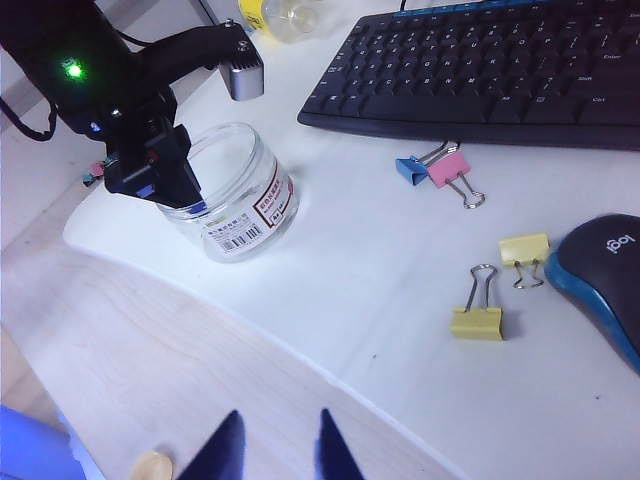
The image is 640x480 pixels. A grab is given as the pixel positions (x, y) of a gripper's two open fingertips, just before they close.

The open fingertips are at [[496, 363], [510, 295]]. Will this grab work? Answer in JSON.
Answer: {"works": true}

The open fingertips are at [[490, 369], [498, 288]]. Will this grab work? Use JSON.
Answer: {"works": true}

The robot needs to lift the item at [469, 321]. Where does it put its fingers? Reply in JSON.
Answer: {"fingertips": [[434, 325], [525, 333]]}

